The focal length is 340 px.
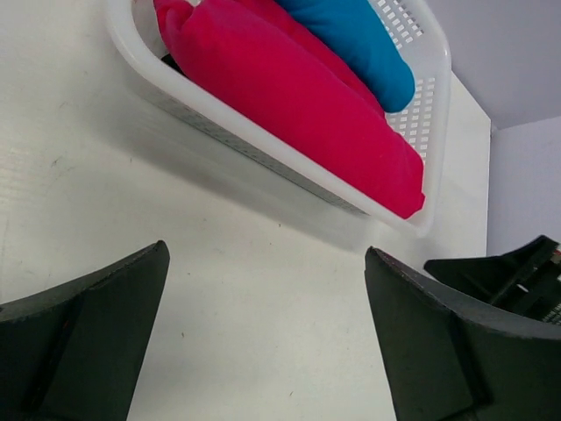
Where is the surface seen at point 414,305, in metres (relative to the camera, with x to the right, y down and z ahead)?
(0.038, 0.026, 0.095)

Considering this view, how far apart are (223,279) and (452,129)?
0.571m

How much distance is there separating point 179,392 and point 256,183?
0.199 m

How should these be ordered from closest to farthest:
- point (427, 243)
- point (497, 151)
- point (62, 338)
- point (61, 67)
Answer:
point (62, 338) → point (61, 67) → point (427, 243) → point (497, 151)

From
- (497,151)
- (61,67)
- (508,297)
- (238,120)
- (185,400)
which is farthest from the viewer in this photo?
(497,151)

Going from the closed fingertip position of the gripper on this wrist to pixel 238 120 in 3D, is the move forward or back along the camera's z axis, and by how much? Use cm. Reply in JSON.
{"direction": "forward", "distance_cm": 6.2}

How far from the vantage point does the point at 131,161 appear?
10.53 inches

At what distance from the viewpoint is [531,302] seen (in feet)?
1.102

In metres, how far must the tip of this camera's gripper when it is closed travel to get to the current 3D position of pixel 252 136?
0.097

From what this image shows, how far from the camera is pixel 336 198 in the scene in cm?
40.7

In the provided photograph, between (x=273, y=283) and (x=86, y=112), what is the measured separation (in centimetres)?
22.5

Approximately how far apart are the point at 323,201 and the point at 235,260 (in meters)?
0.141

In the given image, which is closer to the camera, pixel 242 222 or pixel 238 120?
pixel 238 120

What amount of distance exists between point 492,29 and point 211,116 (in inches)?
23.77

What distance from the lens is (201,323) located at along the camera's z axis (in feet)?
0.985

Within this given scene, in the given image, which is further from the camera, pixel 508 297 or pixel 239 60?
pixel 508 297

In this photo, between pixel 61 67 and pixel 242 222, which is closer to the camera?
pixel 61 67

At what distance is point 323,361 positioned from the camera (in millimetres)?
398

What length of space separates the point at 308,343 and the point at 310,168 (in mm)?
223

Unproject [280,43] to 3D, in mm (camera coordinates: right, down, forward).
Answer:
(1, -116, 233)

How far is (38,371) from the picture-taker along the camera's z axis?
71 millimetres

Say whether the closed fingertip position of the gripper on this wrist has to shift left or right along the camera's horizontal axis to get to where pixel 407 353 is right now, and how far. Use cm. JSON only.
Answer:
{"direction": "right", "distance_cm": 4.4}

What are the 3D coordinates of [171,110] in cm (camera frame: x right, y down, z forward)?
(-8.9, -8.5, 28.4)

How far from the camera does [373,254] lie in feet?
0.459

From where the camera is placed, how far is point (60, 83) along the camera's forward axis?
238 millimetres

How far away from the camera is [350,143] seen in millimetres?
279

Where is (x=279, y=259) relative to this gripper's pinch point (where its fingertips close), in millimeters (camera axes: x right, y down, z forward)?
(6, 31, 212)
